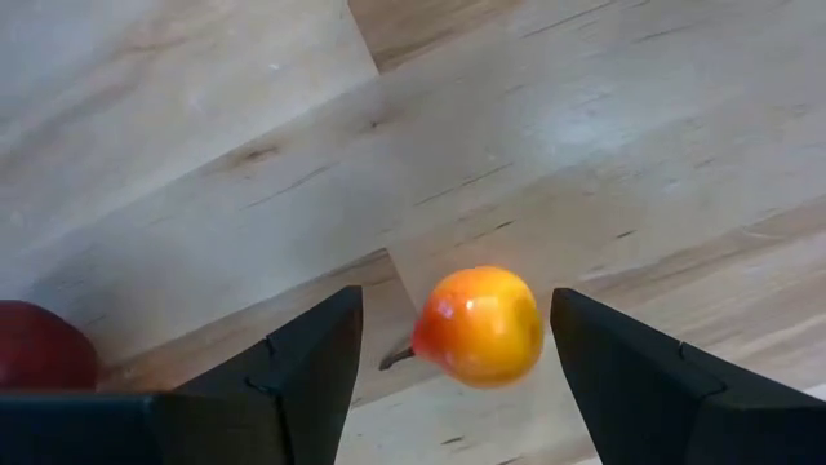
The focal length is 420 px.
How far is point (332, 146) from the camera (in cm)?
11.8
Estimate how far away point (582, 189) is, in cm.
11.6
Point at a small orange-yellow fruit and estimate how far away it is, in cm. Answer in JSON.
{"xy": [478, 324], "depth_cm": 10.9}
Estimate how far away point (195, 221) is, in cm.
12.6
